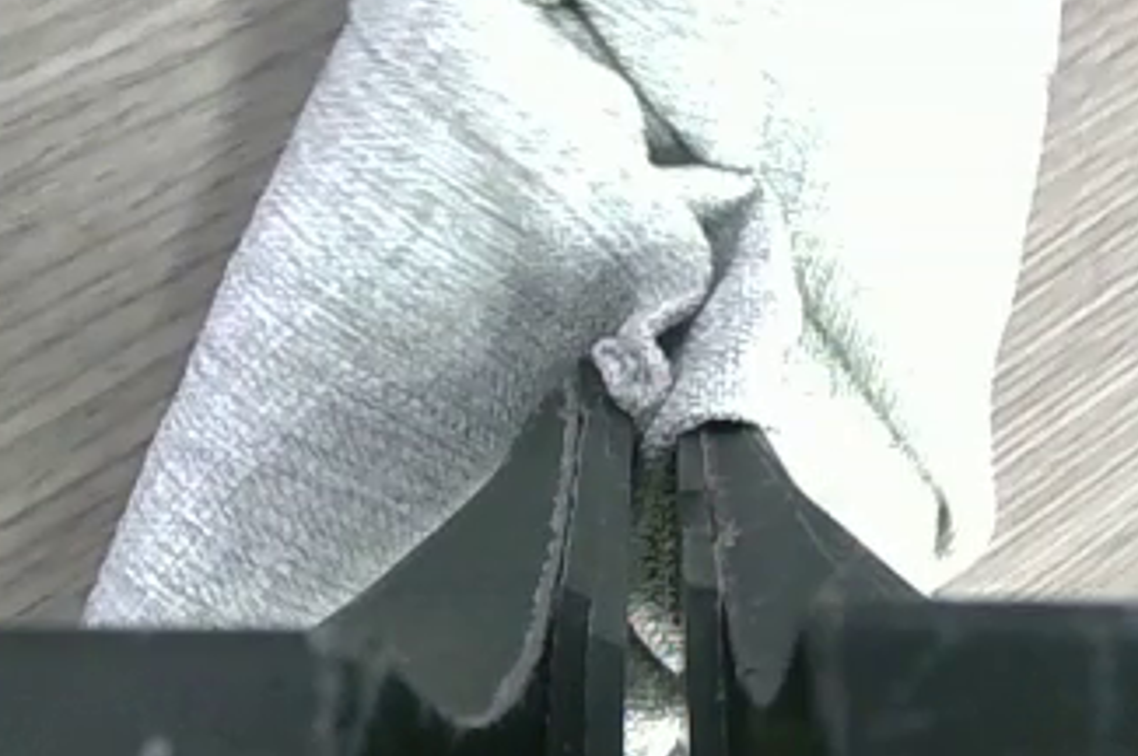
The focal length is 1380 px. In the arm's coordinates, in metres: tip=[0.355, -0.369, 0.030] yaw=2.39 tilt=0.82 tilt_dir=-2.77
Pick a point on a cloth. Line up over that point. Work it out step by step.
Cloth: at (695, 155)
Where the gripper would land: (597, 368)
Gap right in the image ~ 0.005 m
Gap up in the image ~ 0.025 m
Image right, in the arm's axes = (cos(yaw), sin(yaw)) = (cos(2.39), sin(2.39)) = (-0.731, 0.683)
Image up, in the arm's axes = (-sin(yaw), cos(yaw)) = (-0.683, -0.731)
Move = gap right * image right + gap up * image up = 0.005 * (-0.731, 0.683) + 0.025 * (-0.683, -0.731) = (-0.021, -0.015) m
Target = tip + move = (0.355, -0.369) + (-0.021, -0.015) = (0.334, -0.384) m
Length of the move = sqrt((-0.021)**2 + (-0.015)**2) = 0.026 m
Lined up to begin with (within 0.02 m)? 0.026 >= 0.02, so no
